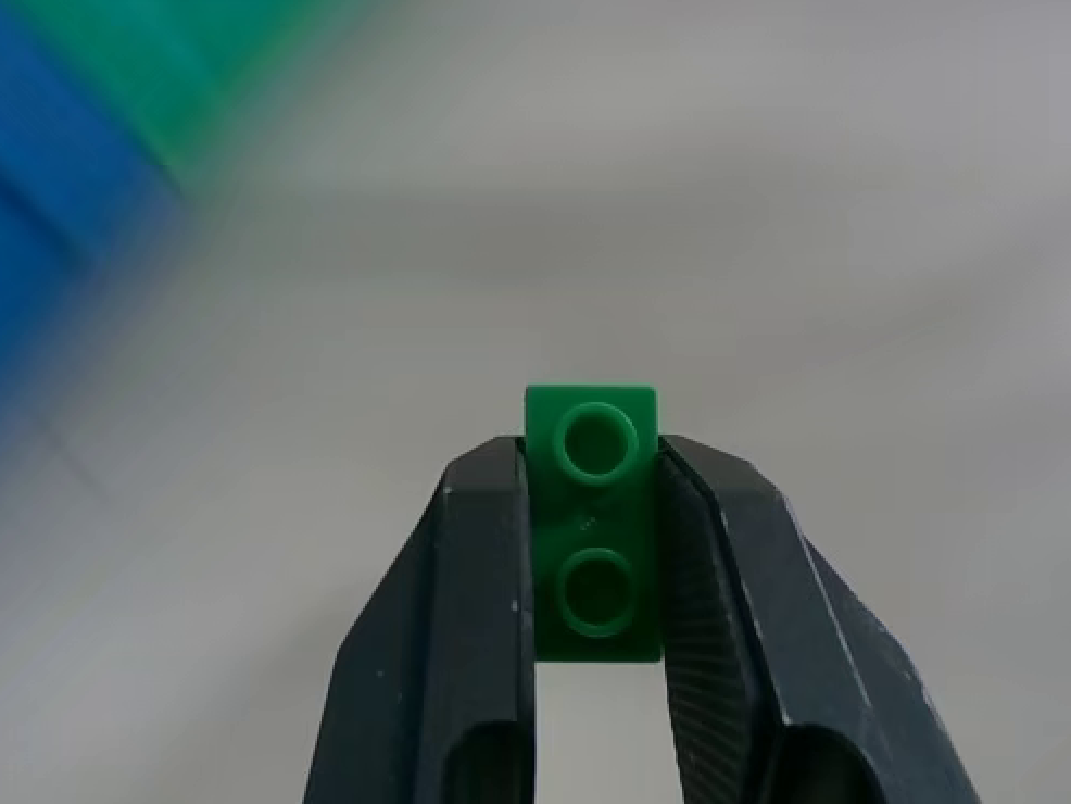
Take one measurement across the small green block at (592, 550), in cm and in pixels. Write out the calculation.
True size ≈ 2.9 cm
Edges: (590, 386), (595, 662)
Size in pixels = √((595 − 590)² + (662 − 386)²) = 276 px
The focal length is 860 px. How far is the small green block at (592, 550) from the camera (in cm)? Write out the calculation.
Distance = focal length × true size / size in pixels = 860 × 2.9 / 276 = 9.0 cm
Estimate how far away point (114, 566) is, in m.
0.134
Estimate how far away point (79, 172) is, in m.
0.128
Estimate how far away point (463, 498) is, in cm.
7.7
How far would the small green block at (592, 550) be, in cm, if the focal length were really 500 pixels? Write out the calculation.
Distance = focal length × true size / size in pixels = 500 × 2.9 / 276 = 5.3 cm
